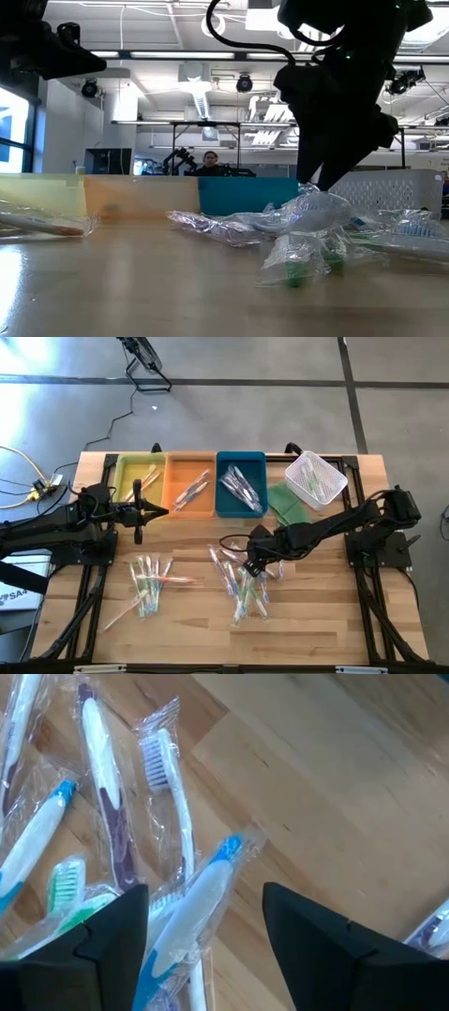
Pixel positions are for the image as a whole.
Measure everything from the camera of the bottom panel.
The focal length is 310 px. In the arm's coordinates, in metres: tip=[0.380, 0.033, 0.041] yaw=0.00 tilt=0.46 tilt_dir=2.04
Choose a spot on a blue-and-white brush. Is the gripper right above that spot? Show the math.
Blue-and-white brush: pixel (190, 911)
Where the gripper would land: (212, 892)
Gap right in the image ≈ -0.008 m
Gap up in the image ≈ -0.008 m
Image right, in the arm's axes = (cos(yaw), sin(yaw)) = (cos(0.00), sin(0.00)) = (1.000, 0.000)
Image up, in the arm's axes = (-sin(yaw), cos(yaw)) = (0.000, 1.000)
Move = gap right × image right + gap up × image up = -0.008 × (1.000, 0.000) + (-0.008) × (0.000, 1.000) = (-0.008, -0.008) m
Goal = tip + move = (0.380, 0.033) + (-0.008, -0.008) = (0.372, 0.025) m
Distance to move = √((-0.008)² + (-0.008)²) = 0.011 m
Lined up (within 0.02 m)? 0.011 < 0.02, so yes
